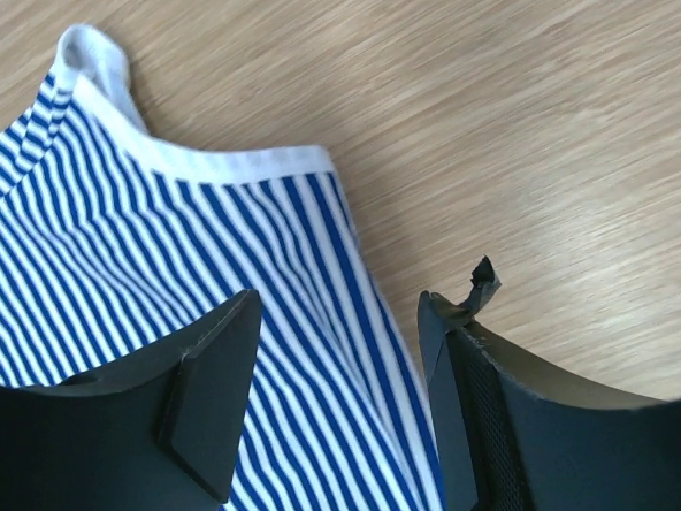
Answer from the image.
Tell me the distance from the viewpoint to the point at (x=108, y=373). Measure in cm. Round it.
8 cm
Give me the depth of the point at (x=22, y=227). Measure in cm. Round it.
24 cm
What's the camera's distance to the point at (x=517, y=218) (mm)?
187 mm
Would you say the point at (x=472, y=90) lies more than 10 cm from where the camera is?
Yep
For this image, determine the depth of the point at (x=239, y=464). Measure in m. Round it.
0.23 m
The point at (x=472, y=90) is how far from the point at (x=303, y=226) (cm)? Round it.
9 cm
